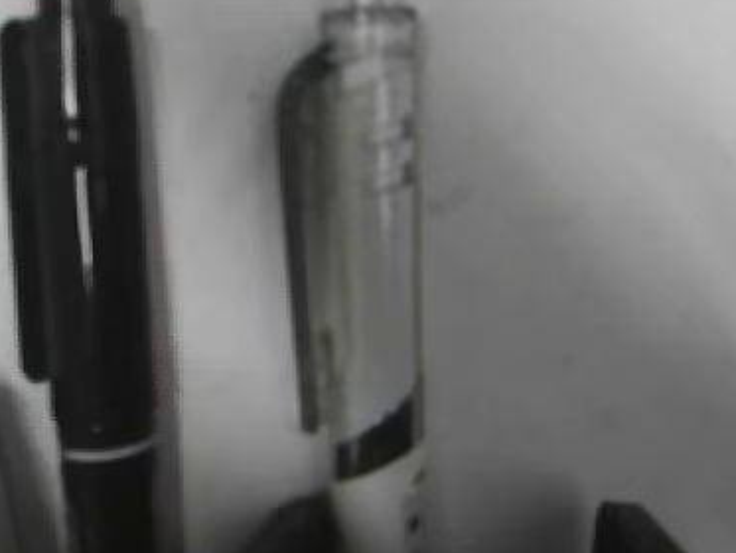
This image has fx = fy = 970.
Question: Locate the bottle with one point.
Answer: I don't see a bottle.

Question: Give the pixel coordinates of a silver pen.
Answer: (368, 368)

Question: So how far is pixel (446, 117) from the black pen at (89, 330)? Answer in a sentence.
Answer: The distance from pixel (446, 117) to the black pen at (89, 330) is 4.7 cm.

